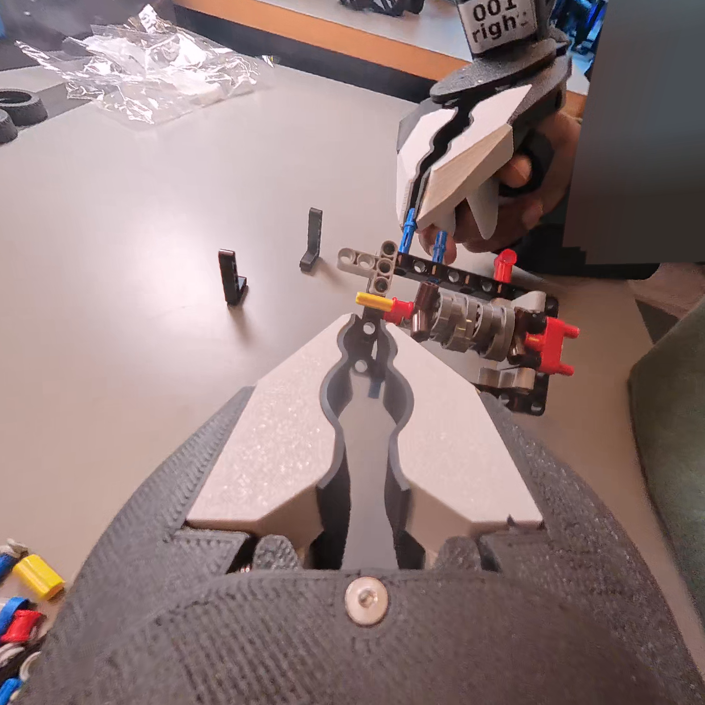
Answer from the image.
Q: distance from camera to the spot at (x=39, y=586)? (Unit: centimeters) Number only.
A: 13.1
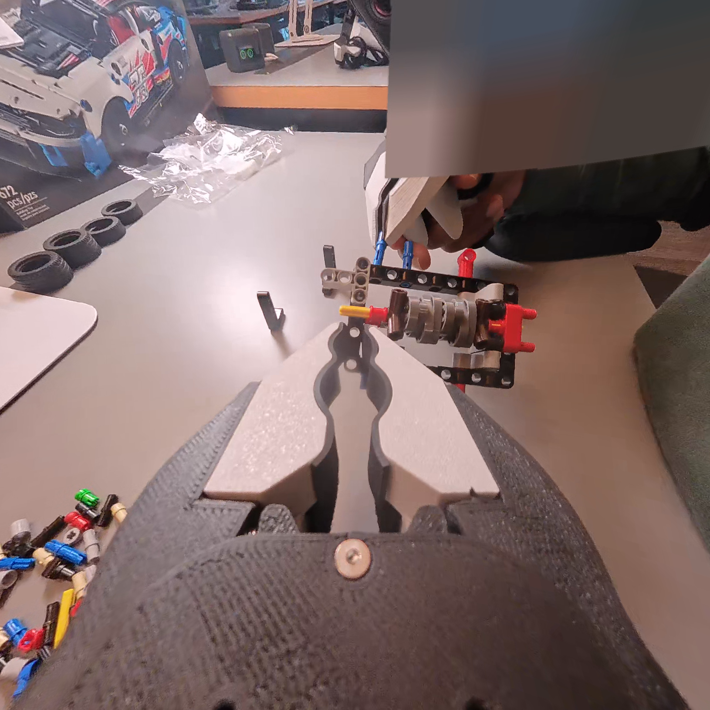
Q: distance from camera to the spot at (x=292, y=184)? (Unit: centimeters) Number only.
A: 43.4
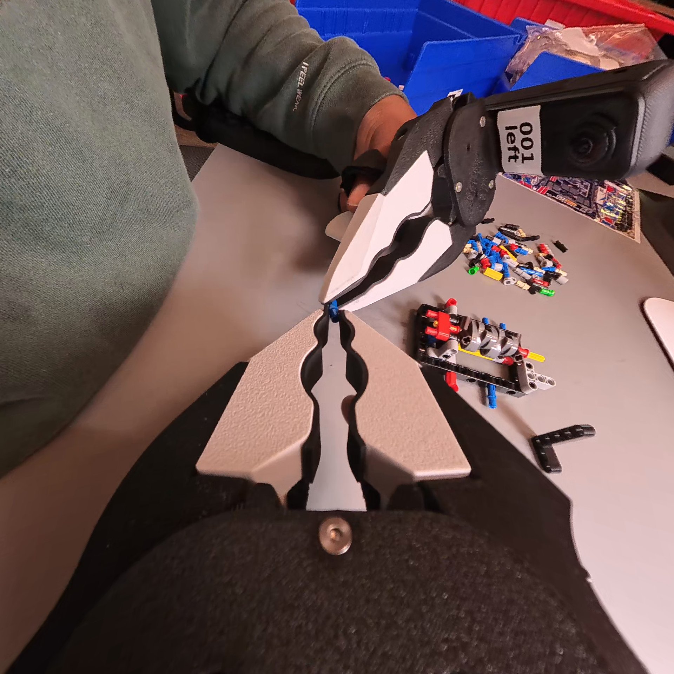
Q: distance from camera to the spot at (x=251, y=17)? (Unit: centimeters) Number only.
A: 25.9
